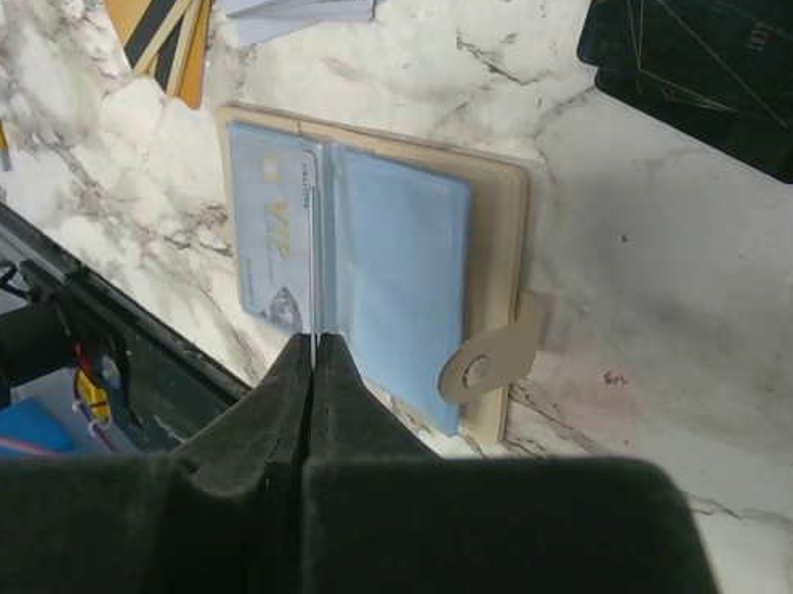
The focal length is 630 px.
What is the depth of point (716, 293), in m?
0.158
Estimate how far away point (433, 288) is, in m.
0.211
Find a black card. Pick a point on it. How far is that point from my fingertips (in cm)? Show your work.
Where the fingertips would meet: at (319, 347), depth ≈ 14.9 cm
Black card: at (652, 28), depth ≈ 14.5 cm
Forward = object depth - fingertip depth = 14.5 - 14.9 = -0.4 cm
Right of the fingertips ≈ 7.8 cm
Down from the fingertips ≈ -7.5 cm
Straight-line distance = sqrt(forward^2 + right^2 + down^2) = sqrt((-0.4)^2 + 7.8^2 + (-7.5)^2) = 10.8 cm
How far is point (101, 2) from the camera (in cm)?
34.4
